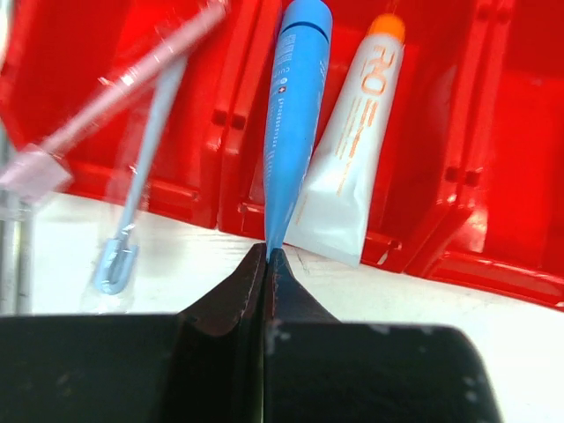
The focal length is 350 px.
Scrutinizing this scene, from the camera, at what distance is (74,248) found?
24.5cm

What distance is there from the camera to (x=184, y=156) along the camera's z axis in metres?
0.246

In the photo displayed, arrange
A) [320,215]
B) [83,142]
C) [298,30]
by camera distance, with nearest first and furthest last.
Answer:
[298,30]
[320,215]
[83,142]

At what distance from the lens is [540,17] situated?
0.679ft

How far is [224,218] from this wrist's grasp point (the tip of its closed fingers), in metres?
0.067

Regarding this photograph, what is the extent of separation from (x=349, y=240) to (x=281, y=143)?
0.264 feet

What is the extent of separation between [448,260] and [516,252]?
8.3 cm

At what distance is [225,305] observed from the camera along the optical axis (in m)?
0.084

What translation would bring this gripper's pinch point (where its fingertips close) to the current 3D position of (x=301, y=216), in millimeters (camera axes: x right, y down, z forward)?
(17, -17, 50)

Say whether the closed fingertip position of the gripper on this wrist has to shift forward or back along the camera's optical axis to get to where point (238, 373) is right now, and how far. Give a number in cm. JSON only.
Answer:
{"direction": "back", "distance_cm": 9.2}

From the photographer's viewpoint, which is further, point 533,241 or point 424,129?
point 533,241

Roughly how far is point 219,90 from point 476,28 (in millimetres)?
138

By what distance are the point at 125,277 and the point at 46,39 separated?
0.133m

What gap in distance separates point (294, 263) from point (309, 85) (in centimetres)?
12.9

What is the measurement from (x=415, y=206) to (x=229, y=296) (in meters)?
0.142

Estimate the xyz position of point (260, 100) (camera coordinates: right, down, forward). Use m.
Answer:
(-0.010, -0.061, 0.184)

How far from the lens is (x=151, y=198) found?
21.2 cm

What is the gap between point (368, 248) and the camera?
0.684 ft

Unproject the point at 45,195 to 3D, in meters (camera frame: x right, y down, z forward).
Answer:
(-0.132, -0.011, 0.192)

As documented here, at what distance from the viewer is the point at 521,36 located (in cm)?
22.5

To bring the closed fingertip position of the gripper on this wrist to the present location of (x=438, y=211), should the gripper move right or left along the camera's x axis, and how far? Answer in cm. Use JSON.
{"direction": "right", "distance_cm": 8.5}

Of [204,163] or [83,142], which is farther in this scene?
[83,142]

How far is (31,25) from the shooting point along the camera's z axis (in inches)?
6.92

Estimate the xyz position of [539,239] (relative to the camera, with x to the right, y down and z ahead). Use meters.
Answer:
(0.188, 0.017, 0.248)

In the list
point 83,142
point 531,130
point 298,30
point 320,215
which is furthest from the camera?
point 531,130

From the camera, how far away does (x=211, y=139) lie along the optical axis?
0.175 metres
